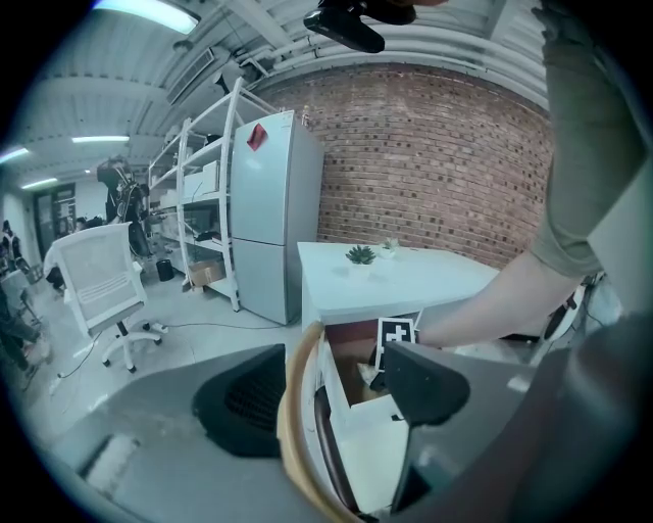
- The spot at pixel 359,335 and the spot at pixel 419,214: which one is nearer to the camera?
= spot at pixel 359,335
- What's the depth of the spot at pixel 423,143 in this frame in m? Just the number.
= 0.929
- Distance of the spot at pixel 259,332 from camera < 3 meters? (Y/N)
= Y
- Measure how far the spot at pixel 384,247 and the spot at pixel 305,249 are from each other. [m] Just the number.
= 0.335
